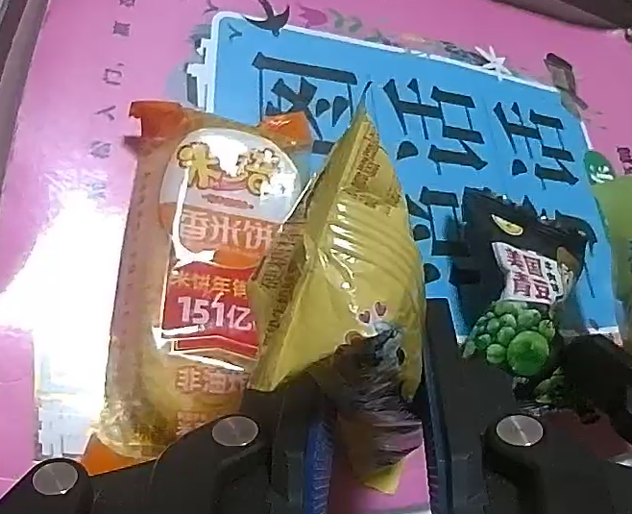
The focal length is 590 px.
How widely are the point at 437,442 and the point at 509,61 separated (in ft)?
0.674

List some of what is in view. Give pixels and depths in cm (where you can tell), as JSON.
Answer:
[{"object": "orange rice cracker packet", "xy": [195, 276], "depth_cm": 13.0}, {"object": "black green-pea packet", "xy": [526, 285], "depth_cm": 16.1}, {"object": "yellow snack packet", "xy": [344, 266]}, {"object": "shallow tray", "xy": [12, 103], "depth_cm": 14.5}]

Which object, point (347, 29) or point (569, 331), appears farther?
point (347, 29)

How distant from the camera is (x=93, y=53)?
0.166 meters

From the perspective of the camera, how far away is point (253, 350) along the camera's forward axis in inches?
5.07

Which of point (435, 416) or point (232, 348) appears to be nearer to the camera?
point (435, 416)

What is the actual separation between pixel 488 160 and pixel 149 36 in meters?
0.128

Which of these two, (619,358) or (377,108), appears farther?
(377,108)

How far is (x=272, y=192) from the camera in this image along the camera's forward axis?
5.69 inches

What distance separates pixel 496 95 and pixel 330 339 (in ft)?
0.582

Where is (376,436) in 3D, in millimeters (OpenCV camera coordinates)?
(12, 40, 126)

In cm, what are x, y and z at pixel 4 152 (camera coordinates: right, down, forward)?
(-8.4, -2.5, 14.1)

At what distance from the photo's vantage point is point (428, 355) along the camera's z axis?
102 millimetres

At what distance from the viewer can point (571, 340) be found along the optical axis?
15.6 centimetres

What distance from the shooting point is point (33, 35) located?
0.155m

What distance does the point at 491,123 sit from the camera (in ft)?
0.719

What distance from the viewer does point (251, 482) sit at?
0.264 feet

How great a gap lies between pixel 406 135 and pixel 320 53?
0.043m
